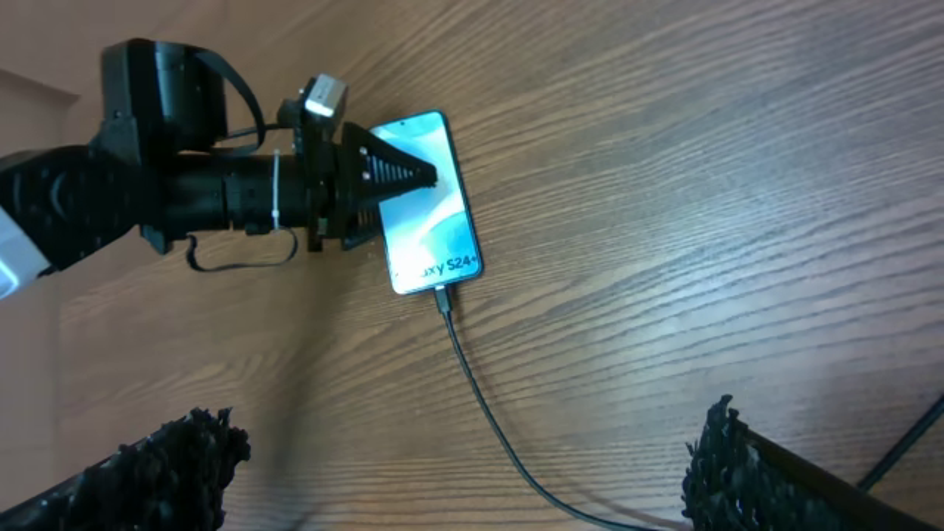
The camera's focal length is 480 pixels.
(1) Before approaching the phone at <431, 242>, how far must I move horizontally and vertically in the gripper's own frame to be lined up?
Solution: 0.033 meters left, 0.082 meters down
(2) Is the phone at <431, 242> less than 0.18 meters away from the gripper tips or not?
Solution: no
